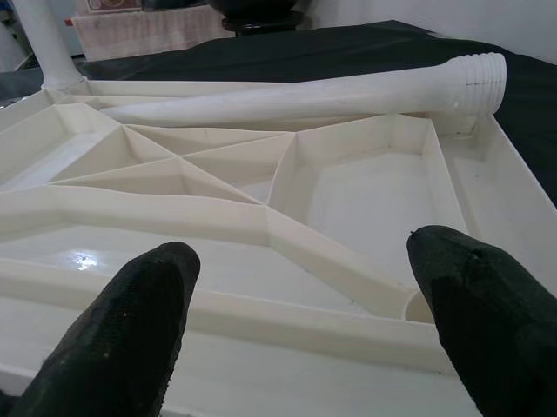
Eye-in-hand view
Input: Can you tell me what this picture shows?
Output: Two dark gripper fingers reach over a cream plastic piece with raised ribs, which has a white tapered leg lying across it and another standing upright at the back left.
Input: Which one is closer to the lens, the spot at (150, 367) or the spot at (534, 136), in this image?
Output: The spot at (150, 367).
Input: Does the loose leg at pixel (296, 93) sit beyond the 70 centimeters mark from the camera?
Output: No.
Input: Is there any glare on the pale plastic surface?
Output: Yes, a small bright spot at the left.
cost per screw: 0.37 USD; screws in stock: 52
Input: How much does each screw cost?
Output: Each screw costs 0.37 USD.
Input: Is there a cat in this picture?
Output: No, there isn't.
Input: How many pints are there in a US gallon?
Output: There are 8 pints in a US gallon.
